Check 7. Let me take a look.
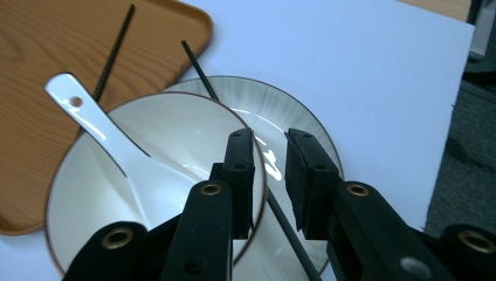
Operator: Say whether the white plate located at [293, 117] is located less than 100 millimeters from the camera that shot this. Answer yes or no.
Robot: no
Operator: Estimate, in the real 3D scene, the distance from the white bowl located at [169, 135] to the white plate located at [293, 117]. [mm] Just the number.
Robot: 95
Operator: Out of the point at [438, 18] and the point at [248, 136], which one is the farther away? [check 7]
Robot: point at [438, 18]
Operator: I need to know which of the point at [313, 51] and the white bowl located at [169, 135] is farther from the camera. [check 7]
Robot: point at [313, 51]
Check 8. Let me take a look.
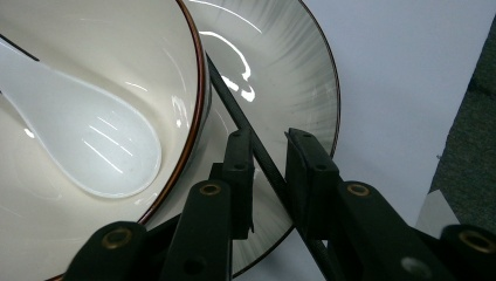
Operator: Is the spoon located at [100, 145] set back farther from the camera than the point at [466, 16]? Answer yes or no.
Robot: no
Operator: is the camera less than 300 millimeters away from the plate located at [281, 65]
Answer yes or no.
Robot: yes
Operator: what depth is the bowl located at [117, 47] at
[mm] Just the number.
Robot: 124
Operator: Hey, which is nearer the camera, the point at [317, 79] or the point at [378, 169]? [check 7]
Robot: point at [378, 169]
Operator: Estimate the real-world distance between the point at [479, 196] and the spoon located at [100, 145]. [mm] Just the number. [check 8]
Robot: 977
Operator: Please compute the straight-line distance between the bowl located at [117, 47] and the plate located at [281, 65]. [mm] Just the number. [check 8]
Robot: 84
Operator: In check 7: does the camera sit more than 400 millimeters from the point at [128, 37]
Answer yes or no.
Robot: no
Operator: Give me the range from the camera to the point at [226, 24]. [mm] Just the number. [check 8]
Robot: 149
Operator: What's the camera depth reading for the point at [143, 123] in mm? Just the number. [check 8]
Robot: 118
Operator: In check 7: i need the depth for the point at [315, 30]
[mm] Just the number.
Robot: 275
